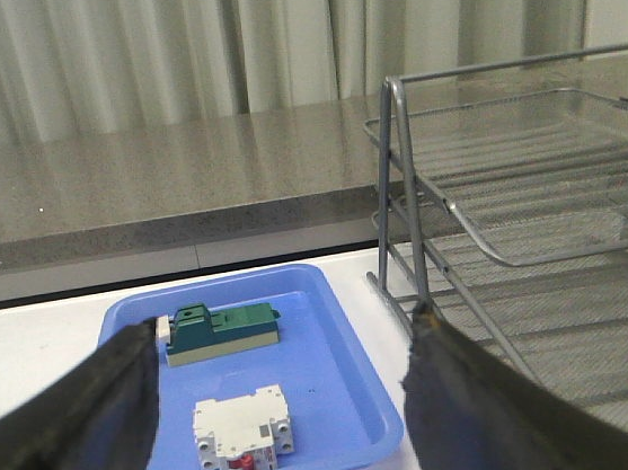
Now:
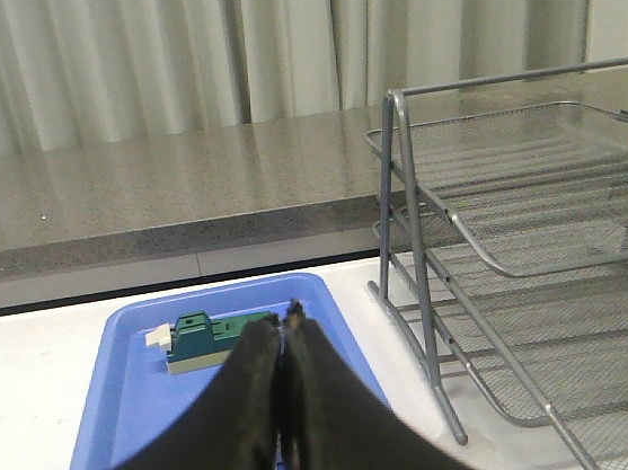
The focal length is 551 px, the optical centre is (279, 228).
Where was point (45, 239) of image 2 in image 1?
[43, 232]
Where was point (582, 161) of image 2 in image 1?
[581, 150]
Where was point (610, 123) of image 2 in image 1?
[609, 110]
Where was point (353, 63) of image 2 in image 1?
[351, 52]
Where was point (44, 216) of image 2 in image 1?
[42, 209]
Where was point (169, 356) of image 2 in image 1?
[168, 349]
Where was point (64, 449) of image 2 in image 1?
hidden
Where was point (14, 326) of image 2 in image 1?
[13, 319]
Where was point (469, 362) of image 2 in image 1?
hidden
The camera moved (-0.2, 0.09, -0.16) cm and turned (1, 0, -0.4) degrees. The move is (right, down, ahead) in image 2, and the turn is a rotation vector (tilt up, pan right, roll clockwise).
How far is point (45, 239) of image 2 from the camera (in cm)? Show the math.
Same point in image 1: (43, 232)
Lens distortion: small
With the camera's turn undone = (43, 232) rotated by (-1, 0, 0.4) degrees = (43, 240)
Parallax in x = 43 - 45 = -2 px, too small to triangulate
Depth: about 74.0 cm
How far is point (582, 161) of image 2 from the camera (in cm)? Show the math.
Same point in image 1: (581, 150)
Lens distortion: small
With the camera's turn undone = (581, 150) rotated by (-1, 0, 0.4) degrees = (581, 162)
Parallax in x = 581 - 582 = -1 px, too small to triangulate
Depth: about 57.8 cm
